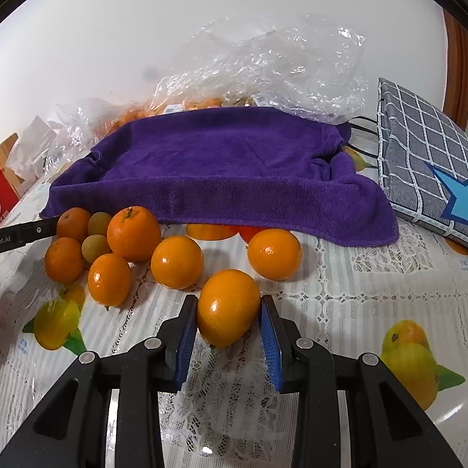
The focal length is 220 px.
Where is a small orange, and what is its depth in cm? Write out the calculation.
Location: (178, 259)
Edges: (177, 235), (177, 289)
Span in the image = 289 − 235 = 54 px
Real span ≈ 3.3 cm
Depth = focal length × real span / span in the image = 220 × 3.3 / 54 = 13.4 cm
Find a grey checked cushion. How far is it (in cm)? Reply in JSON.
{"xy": [418, 203], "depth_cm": 13.9}
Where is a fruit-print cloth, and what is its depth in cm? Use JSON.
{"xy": [228, 418], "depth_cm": 8.6}
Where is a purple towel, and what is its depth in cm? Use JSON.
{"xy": [239, 166], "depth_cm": 22.5}
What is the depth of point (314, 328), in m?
0.11
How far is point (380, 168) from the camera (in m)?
0.18
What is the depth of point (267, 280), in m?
0.14
